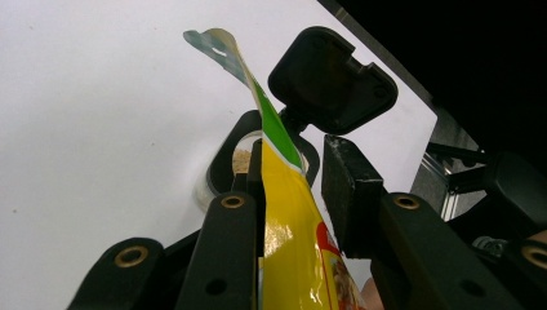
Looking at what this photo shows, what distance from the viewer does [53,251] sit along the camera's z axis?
206mm

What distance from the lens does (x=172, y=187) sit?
0.25 meters

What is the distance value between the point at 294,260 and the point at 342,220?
2.2cm

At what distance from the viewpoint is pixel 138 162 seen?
0.25m

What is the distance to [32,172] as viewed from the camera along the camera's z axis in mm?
214

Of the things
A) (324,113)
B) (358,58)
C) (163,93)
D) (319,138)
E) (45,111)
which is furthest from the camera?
(358,58)

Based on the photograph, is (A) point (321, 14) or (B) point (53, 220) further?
(A) point (321, 14)

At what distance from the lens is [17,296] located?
0.19 metres

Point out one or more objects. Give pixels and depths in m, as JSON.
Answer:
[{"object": "jar", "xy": [239, 159], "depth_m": 0.198}, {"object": "bag", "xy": [284, 213], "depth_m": 0.081}]

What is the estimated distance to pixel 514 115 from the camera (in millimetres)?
1063

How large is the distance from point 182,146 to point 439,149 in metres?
1.37

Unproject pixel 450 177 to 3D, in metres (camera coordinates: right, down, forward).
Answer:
(0.904, 0.117, 1.403)

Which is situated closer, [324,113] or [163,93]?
[324,113]

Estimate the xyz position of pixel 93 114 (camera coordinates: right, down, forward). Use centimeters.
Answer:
(-15.7, -3.5, 24.3)

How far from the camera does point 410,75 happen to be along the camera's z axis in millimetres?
1175

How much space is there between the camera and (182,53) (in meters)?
0.29

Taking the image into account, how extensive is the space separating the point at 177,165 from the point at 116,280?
0.21 meters

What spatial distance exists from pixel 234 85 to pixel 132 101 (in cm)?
10.4
